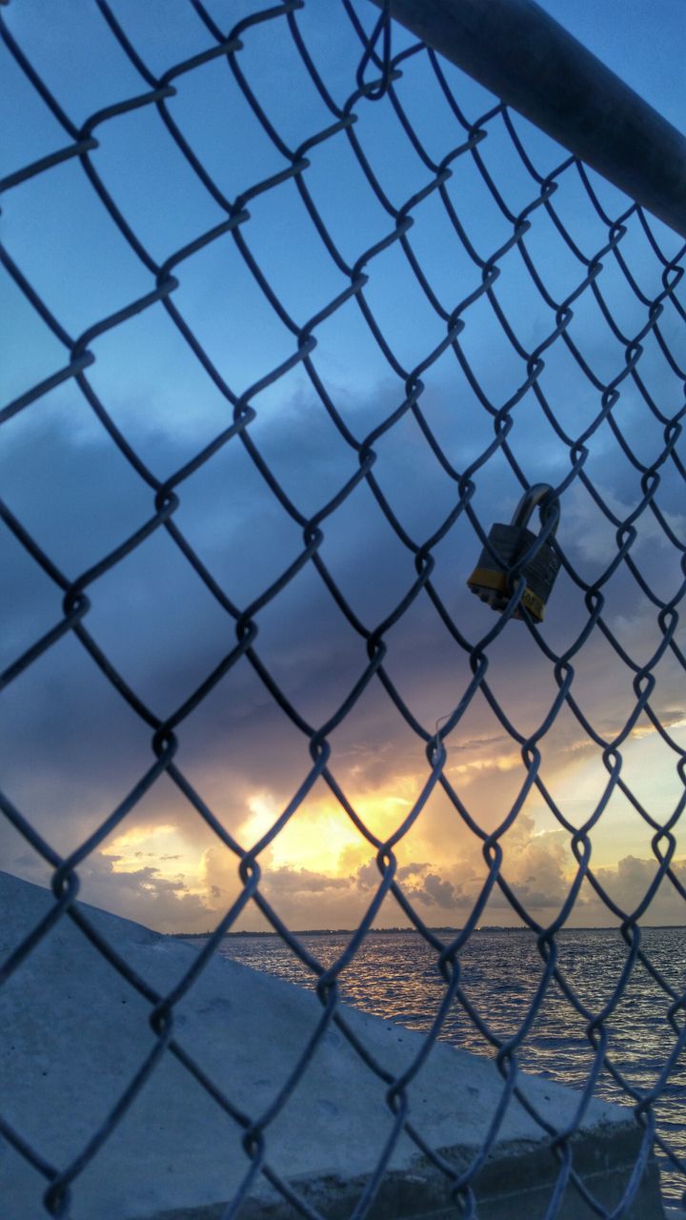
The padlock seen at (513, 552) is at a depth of 61.2 cm.
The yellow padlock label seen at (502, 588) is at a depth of 58.9 cm.
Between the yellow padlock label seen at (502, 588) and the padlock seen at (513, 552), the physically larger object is the padlock.
